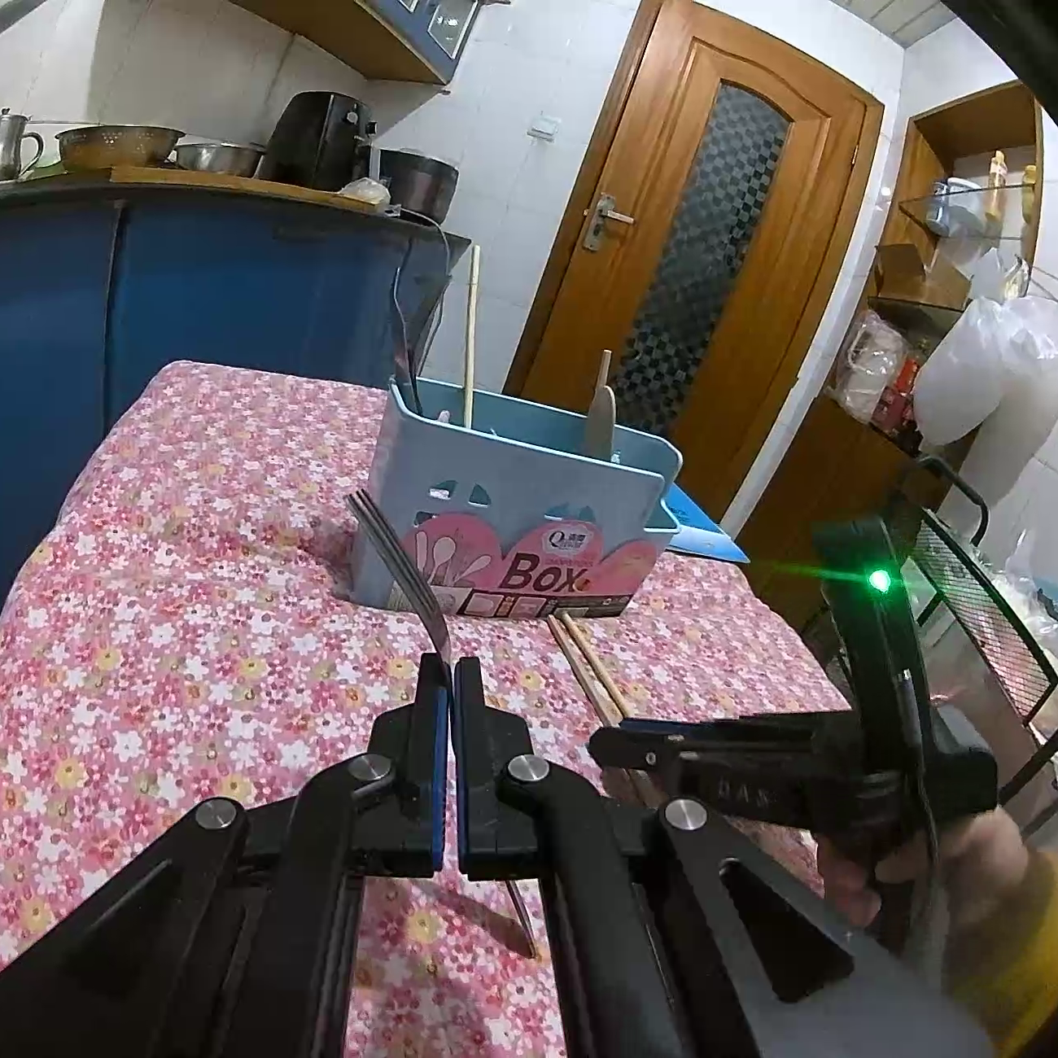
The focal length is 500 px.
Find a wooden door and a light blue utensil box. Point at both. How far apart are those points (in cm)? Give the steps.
Wooden door: pixel (703, 285), depth ≈ 120.7 cm
Light blue utensil box: pixel (516, 521), depth ≈ 25.0 cm
Difference in the image plane ≈ 102.4 cm
Depth difference = 120.7 − 25.0 = 95.7 cm
Total distance = √(difference in the image plane² + depth difference²) = √(102.4² + 95.7²) = 140.2 cm
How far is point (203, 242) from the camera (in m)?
0.491
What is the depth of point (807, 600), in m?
1.040
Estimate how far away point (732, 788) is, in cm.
12.6
